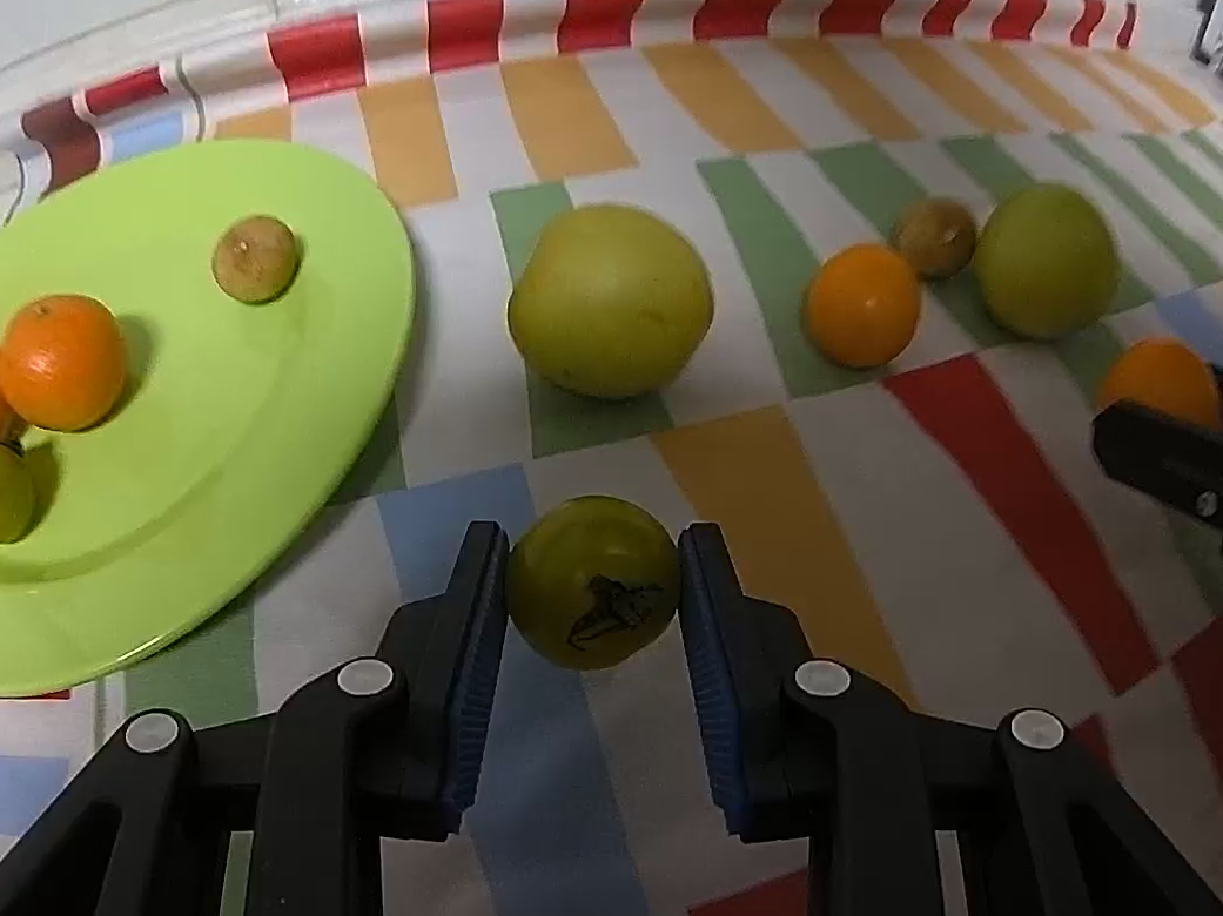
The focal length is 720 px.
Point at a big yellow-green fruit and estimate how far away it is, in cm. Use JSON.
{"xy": [610, 307], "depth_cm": 16.3}
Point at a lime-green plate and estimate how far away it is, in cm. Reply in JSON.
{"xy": [244, 412], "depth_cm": 17.9}
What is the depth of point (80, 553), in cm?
14.8
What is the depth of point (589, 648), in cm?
10.7
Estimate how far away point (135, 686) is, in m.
0.131
